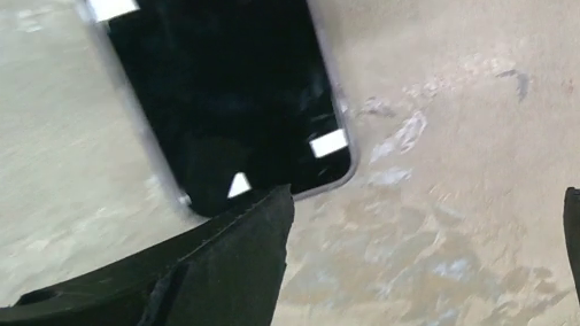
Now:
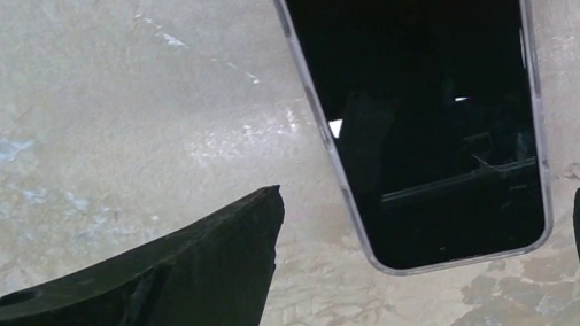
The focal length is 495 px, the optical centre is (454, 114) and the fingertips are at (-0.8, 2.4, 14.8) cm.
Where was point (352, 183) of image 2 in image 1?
[153, 128]
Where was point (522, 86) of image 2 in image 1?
[305, 22]
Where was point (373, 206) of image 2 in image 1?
[179, 151]
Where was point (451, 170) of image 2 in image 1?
[251, 105]
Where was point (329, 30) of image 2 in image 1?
out of view
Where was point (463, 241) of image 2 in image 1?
[275, 179]
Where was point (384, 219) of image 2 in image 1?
[192, 166]
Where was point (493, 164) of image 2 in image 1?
[290, 98]
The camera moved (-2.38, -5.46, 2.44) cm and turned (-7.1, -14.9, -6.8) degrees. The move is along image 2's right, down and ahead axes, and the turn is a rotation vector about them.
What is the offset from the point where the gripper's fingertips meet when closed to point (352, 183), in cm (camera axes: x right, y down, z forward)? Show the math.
Match in image 1: (153, 128)
Lens distortion: small
With the camera's turn undone = (153, 128) rotated by (7.1, 14.9, 6.8) degrees = (310, 43)
Parallax in y = 43 - 183 = -140 px
Pixels from centre = 43 - 114 = -71 px
Depth = (focal length · move down - pixels from centre · move ahead) / parallax = (495 · (-5.46) - (-71) · 2.44) / (-140) = (-2702.7 - (-173.24)) / (-140) = -2529.46 / (-140) = 18.1 cm
Right of the camera = (x - centre x) · depth / focal length = (352 - 454) · 18.1 / 495 = -3.7 cm
Down from the camera = (y - centre y) · depth / focal length = (183 - 114) · 18.1 / 495 = 2.5 cm
From the fingertips = (right, down, depth) - fingertips = (-3.7, 2.5, 18.1) - (-0.8, 2.4, 14.8) = (-2.9, 0.1, 3.3) cm
Between the fingers? no
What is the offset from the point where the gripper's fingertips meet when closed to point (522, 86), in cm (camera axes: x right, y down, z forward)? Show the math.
Match in image 1: (305, 22)
Lens distortion: small
With the camera's turn undone = (305, 22) rotated by (7.1, 14.9, 6.8) degrees = (451, -48)
Parallax in y = -48 - 86 = -134 px
Pixels from centre = -48 - 114 = -162 px
Depth = (focal length · move down - pixels from centre · move ahead) / parallax = (495 · (-5.46) - (-162) · 2.44) / (-134) = (-2702.7 - (-395.28)) / (-134) = -2307.42 / (-134) = 17.2 cm
Right of the camera = (x - centre x) · depth / focal length = (522 - 454) · 17.2 / 495 = 2.4 cm
Down from the camera = (y - centre y) · depth / focal length = (86 - 114) · 17.2 / 495 = -1.0 cm
From the fingertips = (right, down, depth) - fingertips = (2.4, -1.0, 17.2) - (-0.8, 2.4, 14.8) = (3.2, -3.4, 2.4) cm
Between the fingers? no
